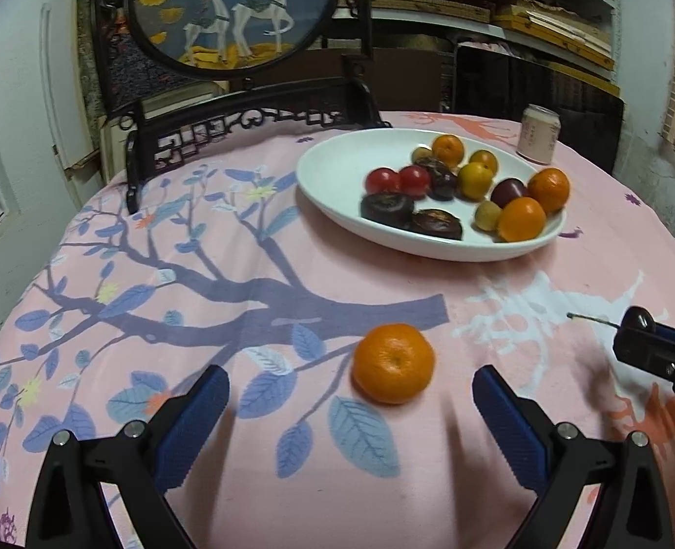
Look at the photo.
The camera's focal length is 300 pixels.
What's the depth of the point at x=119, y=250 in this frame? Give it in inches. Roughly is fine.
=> From where the picture was taken, the point at x=119, y=250 is about 10 inches away.
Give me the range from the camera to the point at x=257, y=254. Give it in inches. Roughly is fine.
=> Seen from the camera, the point at x=257, y=254 lies at a depth of 9 inches.
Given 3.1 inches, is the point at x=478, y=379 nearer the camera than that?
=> no
